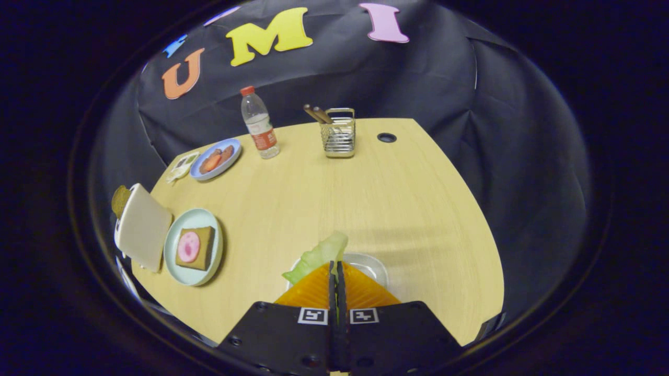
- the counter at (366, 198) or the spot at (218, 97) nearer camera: the counter at (366, 198)
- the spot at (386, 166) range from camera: 0.374 m
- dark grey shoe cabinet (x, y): not in frame
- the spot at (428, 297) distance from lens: 0.162 m
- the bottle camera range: 0.343 m
